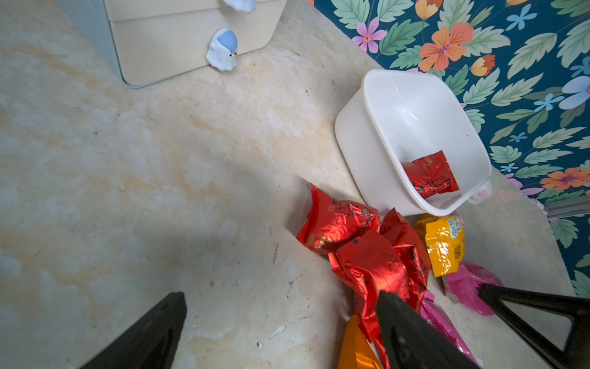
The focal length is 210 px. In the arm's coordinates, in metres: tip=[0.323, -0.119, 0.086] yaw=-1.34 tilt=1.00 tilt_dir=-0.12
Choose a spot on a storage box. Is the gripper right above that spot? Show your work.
Storage box: at (150, 37)
Going straight down, the gripper lands at: (240, 297)
Error right in the image ≈ -0.094 m
Error up in the image ≈ 0.156 m
Image right, in the arm's axes = (cos(yaw), sin(yaw)) = (cos(-1.34), sin(-1.34)) = (0.229, -0.973)
Image up, in the arm's axes = (-sin(yaw), cos(yaw)) = (0.973, 0.229)
Move = error right · image right + error up · image up = -0.094 · (0.229, -0.973) + 0.156 · (0.973, 0.229) = (0.130, 0.127) m
Goal = tip + move = (0.323, -0.119) + (0.130, 0.127) = (0.453, 0.008) m
Length of the move = √(0.130² + 0.127²) = 0.182 m
Lined up (within 0.02 m)? 0.182 ≥ 0.02, so no
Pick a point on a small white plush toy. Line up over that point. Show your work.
Small white plush toy: at (222, 53)
Going straight down, the gripper lands at: (240, 297)
Error right in the image ≈ -0.046 m
Error up in the image ≈ 0.184 m
Image right, in the arm's axes = (cos(yaw), sin(yaw)) = (cos(-1.34), sin(-1.34)) = (0.229, -0.973)
Image up, in the arm's axes = (-sin(yaw), cos(yaw)) = (0.973, 0.229)
Move = error right · image right + error up · image up = -0.046 · (0.229, -0.973) + 0.184 · (0.973, 0.229) = (0.168, 0.087) m
Goal = tip + move = (0.323, -0.119) + (0.168, 0.087) = (0.491, -0.032) m
Length of the move = √(0.168² + 0.087²) = 0.189 m
Lined up before the move (within 0.02 m)? 0.189 ≥ 0.02, so no
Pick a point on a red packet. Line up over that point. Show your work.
Red packet: at (429, 172)
Going straight down, the gripper lands at: (240, 297)
Error right in the image ≈ 0.214 m
Error up in the image ≈ 0.129 m
Image right, in the arm's axes = (cos(yaw), sin(yaw)) = (cos(-1.34), sin(-1.34)) = (0.229, -0.973)
Image up, in the arm's axes = (-sin(yaw), cos(yaw)) = (0.973, 0.229)
Move = error right · image right + error up · image up = 0.214 · (0.229, -0.973) + 0.129 · (0.973, 0.229) = (0.175, -0.179) m
Goal = tip + move = (0.323, -0.119) + (0.175, -0.179) = (0.498, -0.298) m
Length of the move = √(0.175² + (-0.179)²) = 0.250 m
Lined up before the move (within 0.02 m)? 0.250 ≥ 0.02, so no
